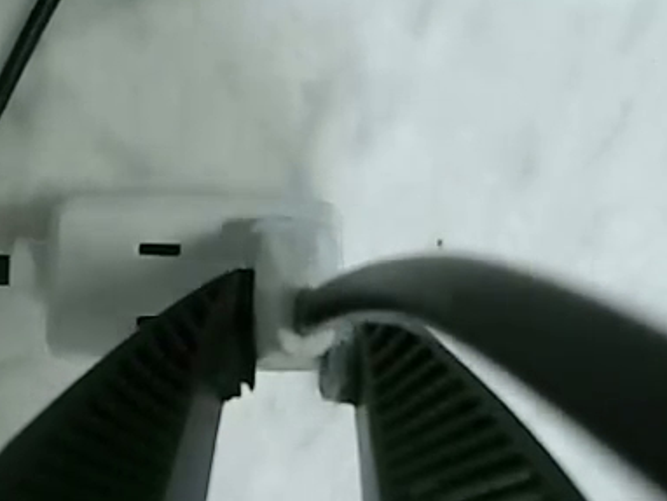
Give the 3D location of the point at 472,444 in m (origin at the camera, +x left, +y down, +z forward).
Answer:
(-0.017, 0.024, 0.099)

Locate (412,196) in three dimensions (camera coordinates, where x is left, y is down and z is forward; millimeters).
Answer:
(-15, -10, 151)

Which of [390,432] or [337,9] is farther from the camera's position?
[337,9]

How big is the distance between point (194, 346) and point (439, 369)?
0.119 feet

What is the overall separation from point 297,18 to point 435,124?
33mm

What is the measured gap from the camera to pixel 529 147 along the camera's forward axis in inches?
6.07

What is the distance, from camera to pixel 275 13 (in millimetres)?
147

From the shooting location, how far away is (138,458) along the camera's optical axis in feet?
0.309

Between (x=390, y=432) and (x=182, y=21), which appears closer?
(x=390, y=432)

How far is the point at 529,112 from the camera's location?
0.154m

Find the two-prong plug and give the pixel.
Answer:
[301, 252]

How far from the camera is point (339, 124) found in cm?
14.9

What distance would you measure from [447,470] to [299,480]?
63 mm

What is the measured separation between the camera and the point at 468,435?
0.100m

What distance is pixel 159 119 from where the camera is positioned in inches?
5.70

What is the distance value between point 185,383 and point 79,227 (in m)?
0.045

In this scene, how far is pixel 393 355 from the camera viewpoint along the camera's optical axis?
0.120m
